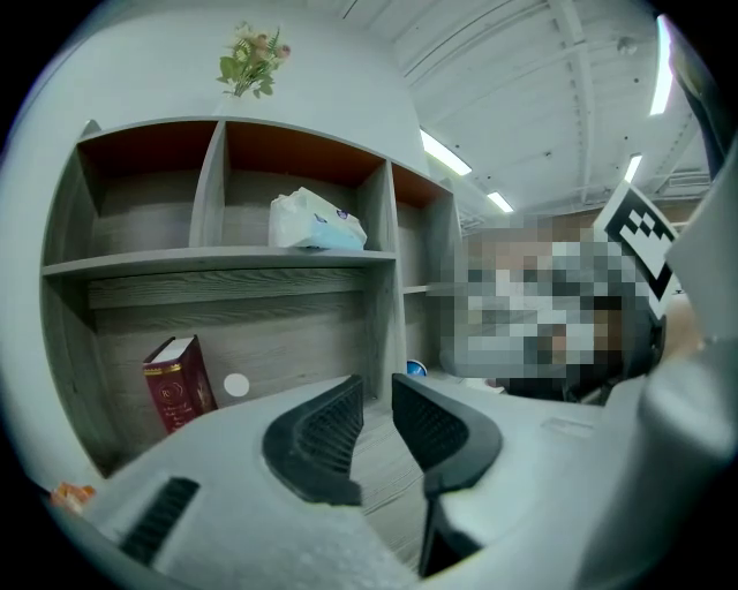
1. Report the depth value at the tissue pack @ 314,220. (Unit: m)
Estimated at 0.206 m.
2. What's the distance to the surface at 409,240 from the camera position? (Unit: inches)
Roughly 20.4 in from the viewpoint.
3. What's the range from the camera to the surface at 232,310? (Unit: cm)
Roughly 26.6 cm.
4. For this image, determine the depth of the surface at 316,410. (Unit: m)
Estimated at 0.065 m.
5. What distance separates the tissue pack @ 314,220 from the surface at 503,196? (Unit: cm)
442.7 cm or so.
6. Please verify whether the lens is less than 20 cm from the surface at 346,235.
no
